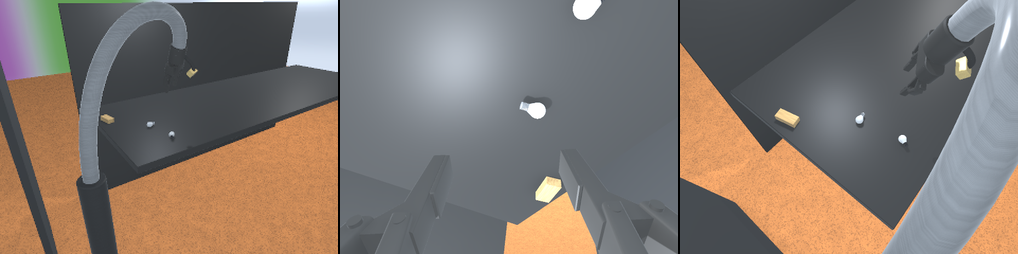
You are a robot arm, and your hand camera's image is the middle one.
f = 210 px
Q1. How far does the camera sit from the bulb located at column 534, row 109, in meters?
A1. 0.299 meters.

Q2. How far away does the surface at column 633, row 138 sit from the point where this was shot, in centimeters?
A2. 34.3 centimeters.

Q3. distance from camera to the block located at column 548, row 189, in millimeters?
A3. 435 millimeters.

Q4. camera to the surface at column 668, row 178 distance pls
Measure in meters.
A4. 0.589 meters.

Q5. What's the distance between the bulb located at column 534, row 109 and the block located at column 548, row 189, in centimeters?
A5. 21.3 centimeters.

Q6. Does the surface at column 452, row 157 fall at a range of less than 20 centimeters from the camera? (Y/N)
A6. N.

